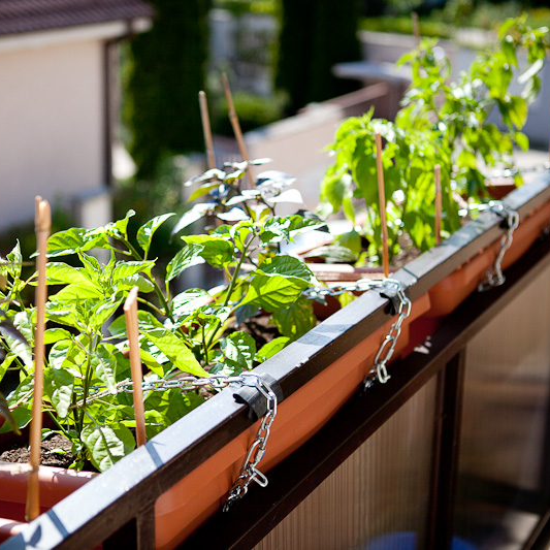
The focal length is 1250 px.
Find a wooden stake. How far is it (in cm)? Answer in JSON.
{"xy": [38, 357], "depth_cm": 132.6}
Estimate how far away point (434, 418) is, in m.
1.96
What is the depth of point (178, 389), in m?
1.58
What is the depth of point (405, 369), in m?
1.84
